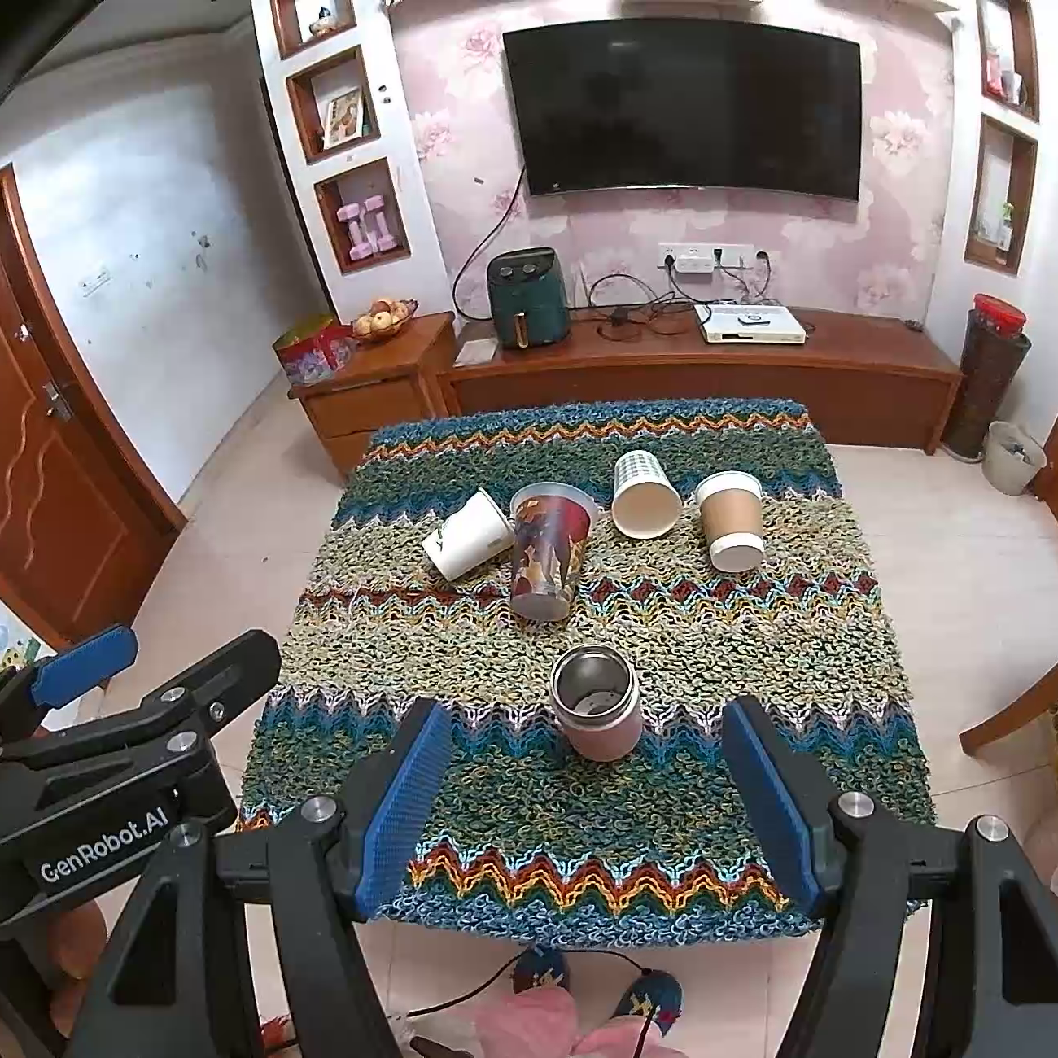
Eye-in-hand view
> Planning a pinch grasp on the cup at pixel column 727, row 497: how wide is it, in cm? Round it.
approximately 6 cm
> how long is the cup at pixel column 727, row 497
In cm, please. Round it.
approximately 10 cm
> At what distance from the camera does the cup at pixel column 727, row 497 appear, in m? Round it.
approximately 0.48 m
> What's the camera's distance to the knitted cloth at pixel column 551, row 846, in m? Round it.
approximately 0.36 m
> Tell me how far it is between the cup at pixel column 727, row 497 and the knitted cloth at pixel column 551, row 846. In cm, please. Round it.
approximately 36 cm
